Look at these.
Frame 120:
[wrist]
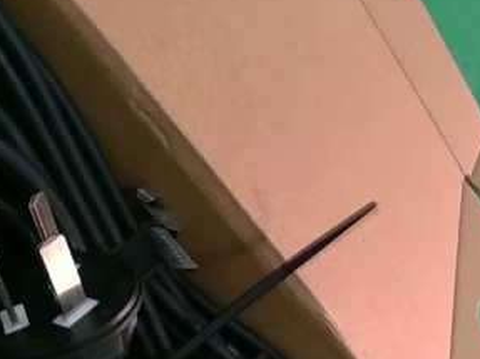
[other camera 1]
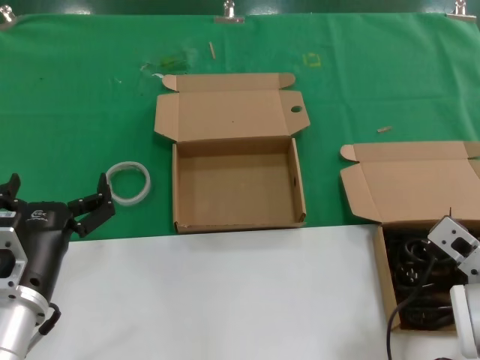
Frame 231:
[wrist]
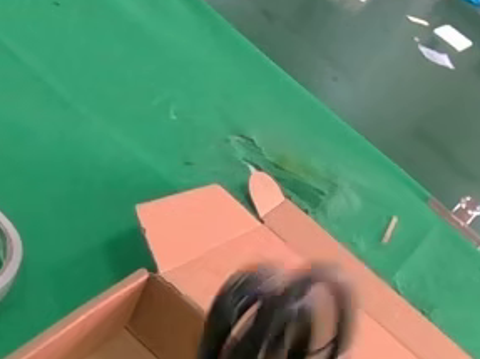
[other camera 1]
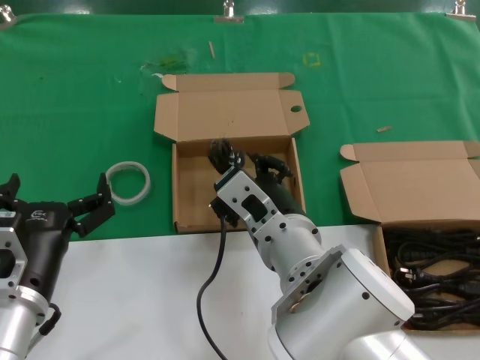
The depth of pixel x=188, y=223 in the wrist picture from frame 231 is forty-five centimetres.
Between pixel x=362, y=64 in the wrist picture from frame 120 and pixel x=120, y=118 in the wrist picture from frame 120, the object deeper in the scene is pixel x=362, y=64 in the wrist picture from frame 120.
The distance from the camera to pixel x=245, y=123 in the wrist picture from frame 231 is sixty-four centimetres.
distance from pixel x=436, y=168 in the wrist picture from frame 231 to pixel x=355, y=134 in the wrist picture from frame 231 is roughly one hundred eighty-nine centimetres
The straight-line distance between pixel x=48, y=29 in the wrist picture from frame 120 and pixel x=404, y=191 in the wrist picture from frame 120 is seventeen centimetres.
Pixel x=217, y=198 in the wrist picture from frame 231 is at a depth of fifty-one centimetres.
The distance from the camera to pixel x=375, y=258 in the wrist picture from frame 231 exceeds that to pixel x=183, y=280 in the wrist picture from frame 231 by eighteen centimetres.
